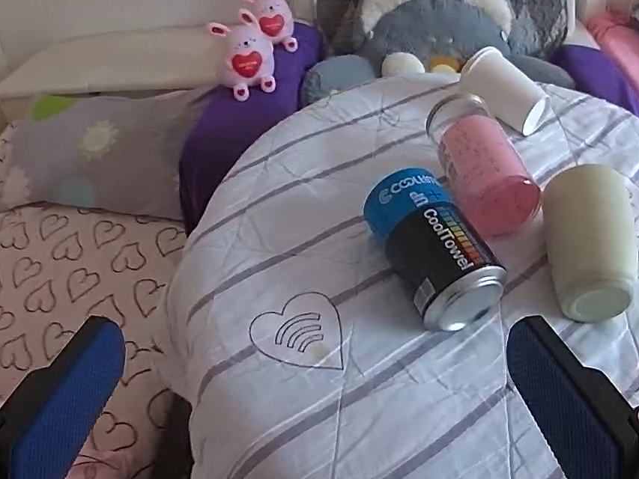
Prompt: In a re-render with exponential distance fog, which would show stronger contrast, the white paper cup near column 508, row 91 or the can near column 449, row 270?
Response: The can

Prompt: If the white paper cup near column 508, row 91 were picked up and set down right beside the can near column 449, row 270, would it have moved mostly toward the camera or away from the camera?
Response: Toward the camera

